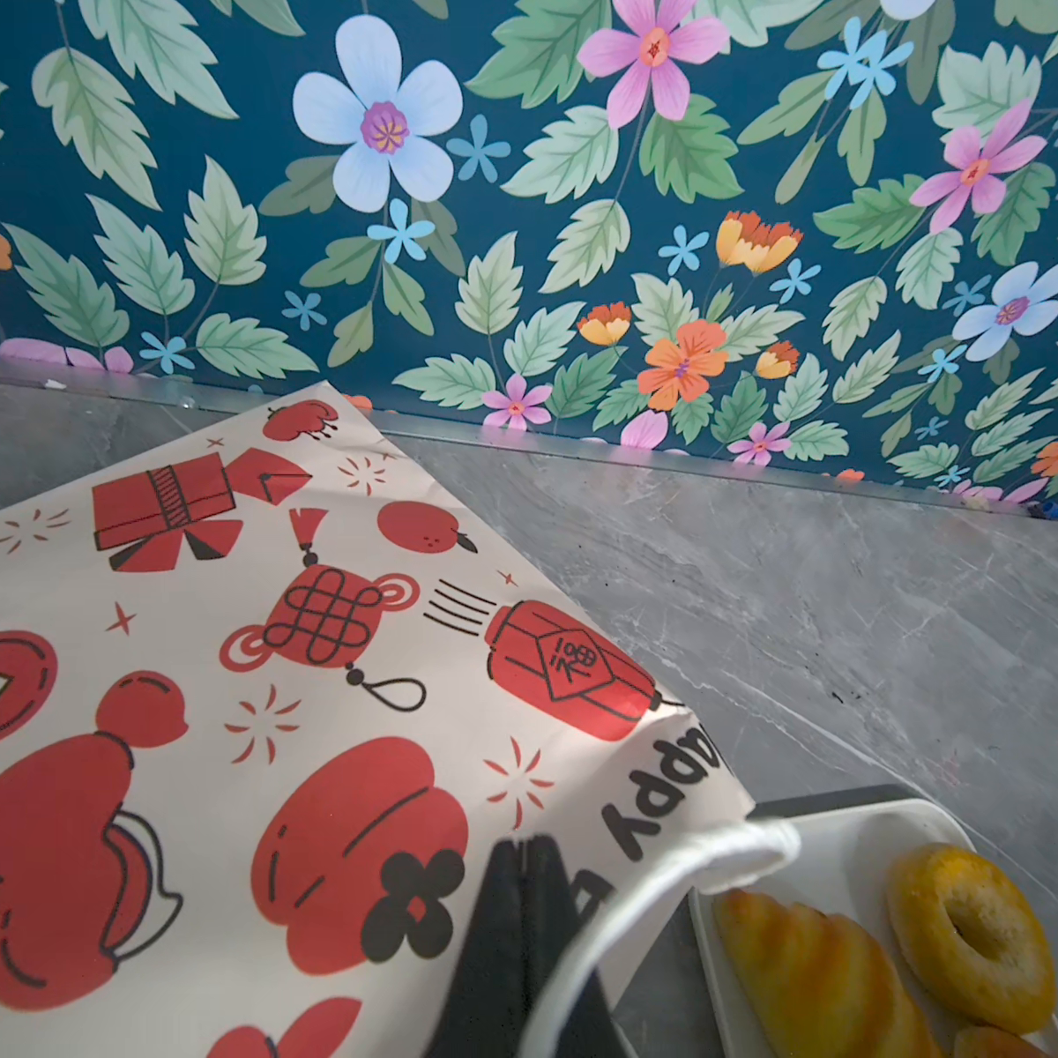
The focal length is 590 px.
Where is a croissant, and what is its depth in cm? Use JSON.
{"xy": [807, 972], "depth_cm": 28.9}
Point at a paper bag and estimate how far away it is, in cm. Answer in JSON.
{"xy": [175, 687], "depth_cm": 15.0}
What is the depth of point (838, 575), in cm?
51.2
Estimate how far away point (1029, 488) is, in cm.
68.2
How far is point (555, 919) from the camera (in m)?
0.074
